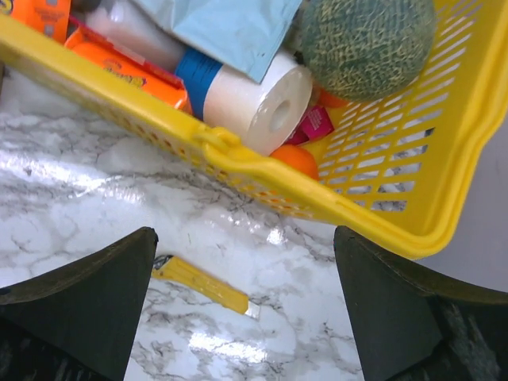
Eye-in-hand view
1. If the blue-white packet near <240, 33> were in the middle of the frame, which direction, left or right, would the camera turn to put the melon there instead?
right
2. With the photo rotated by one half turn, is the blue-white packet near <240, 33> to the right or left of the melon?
right
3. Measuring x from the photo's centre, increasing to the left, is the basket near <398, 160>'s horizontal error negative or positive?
negative
